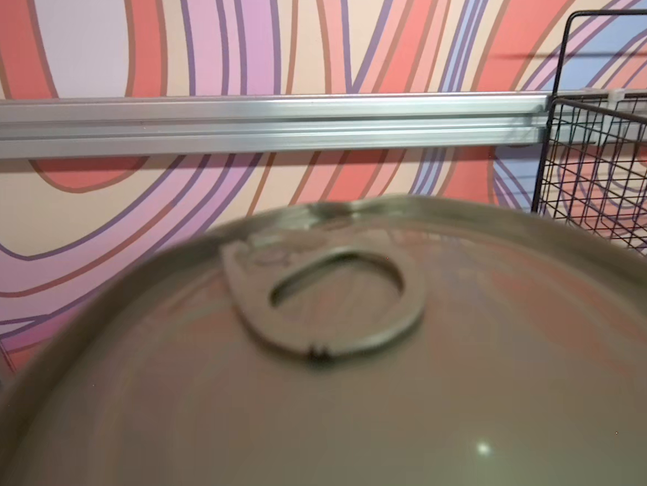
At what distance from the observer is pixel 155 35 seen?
0.26 meters

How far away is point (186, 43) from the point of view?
0.26 m

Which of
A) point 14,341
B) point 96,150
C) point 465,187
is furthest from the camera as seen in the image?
point 14,341

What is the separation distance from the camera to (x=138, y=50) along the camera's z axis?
262 mm

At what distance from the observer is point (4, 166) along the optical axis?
0.954 ft

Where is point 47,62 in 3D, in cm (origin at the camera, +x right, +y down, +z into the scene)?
(-17.3, -10.8, 26.5)

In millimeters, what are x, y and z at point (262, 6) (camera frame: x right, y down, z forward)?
(-38, -144, 251)

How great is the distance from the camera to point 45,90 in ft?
0.89

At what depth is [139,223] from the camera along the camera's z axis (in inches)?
12.20

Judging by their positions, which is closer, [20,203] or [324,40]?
[324,40]

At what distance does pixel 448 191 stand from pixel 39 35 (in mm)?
293

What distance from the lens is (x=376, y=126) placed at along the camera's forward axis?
25.0 centimetres

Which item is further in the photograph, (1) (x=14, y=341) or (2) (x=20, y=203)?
(1) (x=14, y=341)

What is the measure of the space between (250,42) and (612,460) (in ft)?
0.91

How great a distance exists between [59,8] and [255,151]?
0.14m

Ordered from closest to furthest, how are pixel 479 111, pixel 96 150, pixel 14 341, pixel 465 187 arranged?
pixel 479 111 → pixel 96 150 → pixel 465 187 → pixel 14 341

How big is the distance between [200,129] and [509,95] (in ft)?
0.68

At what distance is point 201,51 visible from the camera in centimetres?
26.2

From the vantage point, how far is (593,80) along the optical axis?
262 millimetres

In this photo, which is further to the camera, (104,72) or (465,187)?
(465,187)

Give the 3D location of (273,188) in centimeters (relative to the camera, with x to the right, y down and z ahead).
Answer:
(-3.6, -4.0, 29.8)

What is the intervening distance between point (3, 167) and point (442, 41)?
0.32m

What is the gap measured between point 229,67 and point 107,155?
9.5 cm
